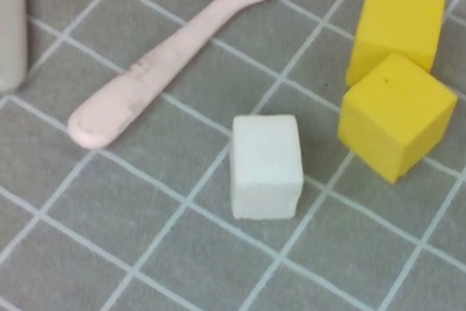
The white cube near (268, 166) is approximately 2.9 cm in width.
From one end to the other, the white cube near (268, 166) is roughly 4.6 cm.
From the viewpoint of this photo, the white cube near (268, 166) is 33.5 cm away.
